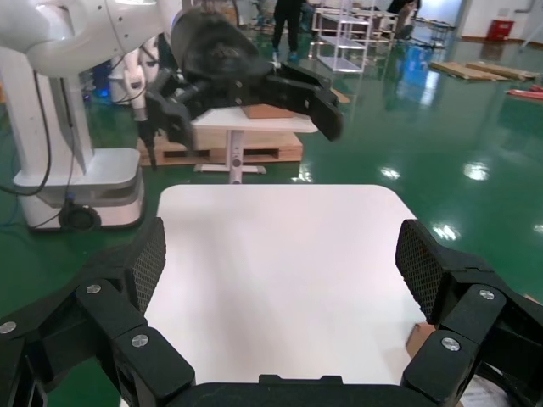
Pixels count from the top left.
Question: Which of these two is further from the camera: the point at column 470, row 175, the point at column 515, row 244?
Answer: The point at column 470, row 175.

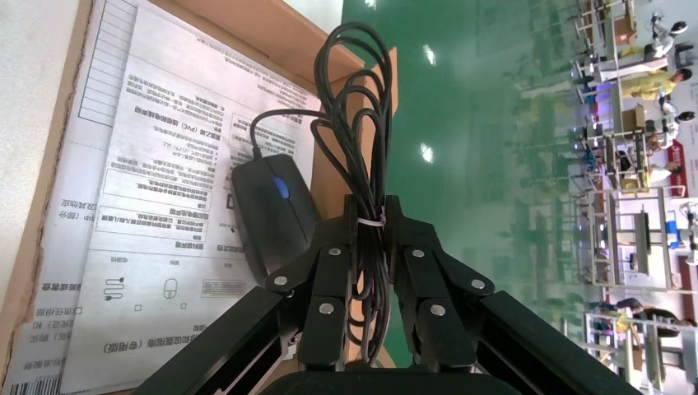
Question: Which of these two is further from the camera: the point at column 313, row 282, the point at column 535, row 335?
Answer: The point at column 313, row 282.

